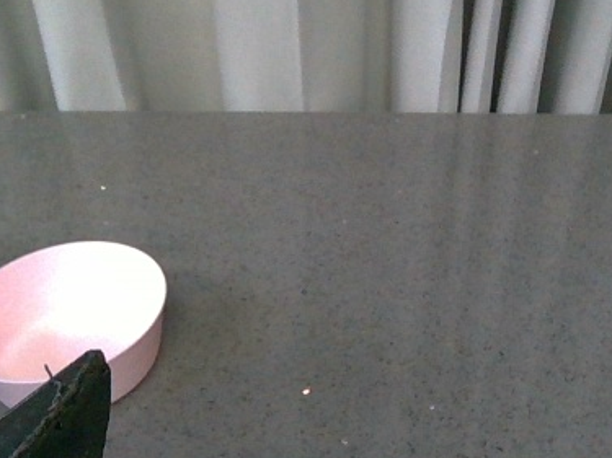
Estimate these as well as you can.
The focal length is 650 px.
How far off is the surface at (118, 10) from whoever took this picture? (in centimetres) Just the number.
65.2

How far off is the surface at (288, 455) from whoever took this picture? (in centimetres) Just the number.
33.7

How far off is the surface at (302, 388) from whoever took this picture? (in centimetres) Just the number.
37.3

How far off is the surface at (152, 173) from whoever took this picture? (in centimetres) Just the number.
59.0

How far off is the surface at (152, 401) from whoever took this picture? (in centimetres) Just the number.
36.8

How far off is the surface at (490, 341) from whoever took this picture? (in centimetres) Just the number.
40.1

